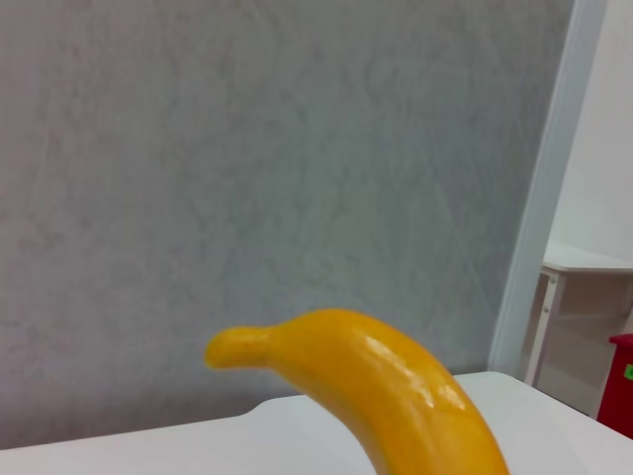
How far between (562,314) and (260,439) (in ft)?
5.846

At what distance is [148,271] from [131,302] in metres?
0.032

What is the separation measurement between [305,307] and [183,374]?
0.486 ft

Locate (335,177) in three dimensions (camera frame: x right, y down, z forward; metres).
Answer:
(0.028, -0.067, 0.643)

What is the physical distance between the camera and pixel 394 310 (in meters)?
0.737

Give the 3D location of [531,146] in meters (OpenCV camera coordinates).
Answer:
(0.288, -0.121, 0.789)

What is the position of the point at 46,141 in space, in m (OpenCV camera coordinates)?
(-0.211, -0.080, 0.487)

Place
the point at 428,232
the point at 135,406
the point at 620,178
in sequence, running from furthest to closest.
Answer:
the point at 620,178, the point at 428,232, the point at 135,406

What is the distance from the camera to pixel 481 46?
0.698 meters

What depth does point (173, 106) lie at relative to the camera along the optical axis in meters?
0.533

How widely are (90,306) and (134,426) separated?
0.447ft

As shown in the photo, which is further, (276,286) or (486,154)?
(486,154)

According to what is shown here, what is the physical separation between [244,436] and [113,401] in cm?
13.0

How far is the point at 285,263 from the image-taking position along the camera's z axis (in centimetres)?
63.8

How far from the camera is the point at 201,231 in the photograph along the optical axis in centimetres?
57.8

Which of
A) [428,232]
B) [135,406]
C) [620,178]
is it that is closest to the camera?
[135,406]

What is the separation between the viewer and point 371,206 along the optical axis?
67.9cm

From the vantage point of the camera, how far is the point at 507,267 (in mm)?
827

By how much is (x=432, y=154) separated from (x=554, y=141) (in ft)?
0.670

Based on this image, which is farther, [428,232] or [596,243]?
[596,243]

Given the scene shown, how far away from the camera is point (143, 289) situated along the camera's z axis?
0.563 metres

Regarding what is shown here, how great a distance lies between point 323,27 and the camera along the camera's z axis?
59.1 cm

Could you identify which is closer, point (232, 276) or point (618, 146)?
point (232, 276)
